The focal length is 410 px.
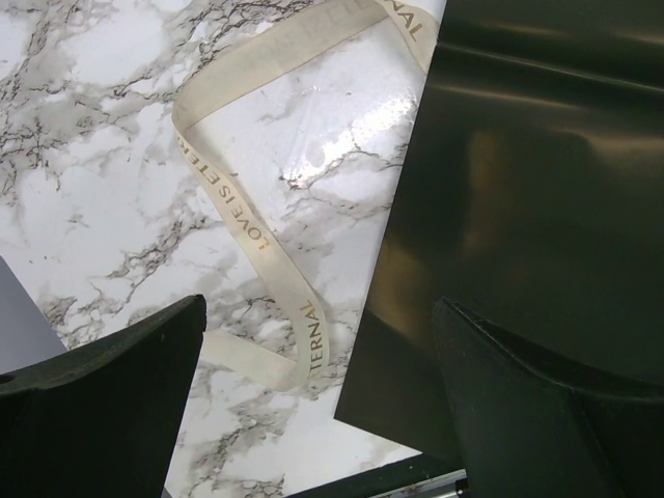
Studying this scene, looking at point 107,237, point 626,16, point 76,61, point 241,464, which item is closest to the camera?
point 626,16

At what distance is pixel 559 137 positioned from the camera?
0.220 meters

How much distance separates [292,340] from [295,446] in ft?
0.303

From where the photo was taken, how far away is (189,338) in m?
0.135

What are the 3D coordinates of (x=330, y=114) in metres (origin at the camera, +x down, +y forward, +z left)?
(-0.084, 0.246, 0.003)

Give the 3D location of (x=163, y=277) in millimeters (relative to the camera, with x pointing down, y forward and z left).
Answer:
(18, 303, 128)

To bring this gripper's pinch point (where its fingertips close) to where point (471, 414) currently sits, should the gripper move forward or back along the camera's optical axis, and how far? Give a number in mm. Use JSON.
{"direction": "back", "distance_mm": 38}

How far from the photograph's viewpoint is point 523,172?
0.750 ft

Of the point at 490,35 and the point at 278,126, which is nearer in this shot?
the point at 490,35

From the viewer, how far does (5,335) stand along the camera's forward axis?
0.333 meters

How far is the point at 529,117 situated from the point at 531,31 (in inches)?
1.69

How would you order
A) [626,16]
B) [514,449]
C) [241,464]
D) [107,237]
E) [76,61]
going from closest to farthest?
[514,449], [626,16], [76,61], [107,237], [241,464]

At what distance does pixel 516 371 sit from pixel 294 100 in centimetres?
21.3

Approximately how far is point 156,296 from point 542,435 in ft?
0.963

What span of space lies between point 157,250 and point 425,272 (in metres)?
0.193

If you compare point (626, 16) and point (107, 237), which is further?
point (107, 237)

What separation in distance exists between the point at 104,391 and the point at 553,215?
233mm

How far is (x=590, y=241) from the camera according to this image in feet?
0.755

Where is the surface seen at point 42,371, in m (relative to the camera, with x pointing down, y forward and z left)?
(0.024, 0.081, 0.059)

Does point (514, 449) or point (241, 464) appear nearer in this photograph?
point (514, 449)

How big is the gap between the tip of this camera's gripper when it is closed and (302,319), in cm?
13.7

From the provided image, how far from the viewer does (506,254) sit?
24.3 cm

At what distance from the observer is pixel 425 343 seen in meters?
0.270

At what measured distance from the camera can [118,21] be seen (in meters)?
0.259

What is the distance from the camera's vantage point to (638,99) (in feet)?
0.681

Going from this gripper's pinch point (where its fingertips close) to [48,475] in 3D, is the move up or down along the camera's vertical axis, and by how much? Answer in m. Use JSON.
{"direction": "down", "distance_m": 0.020}

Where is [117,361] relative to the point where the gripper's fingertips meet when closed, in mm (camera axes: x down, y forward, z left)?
(6, -58, 43)
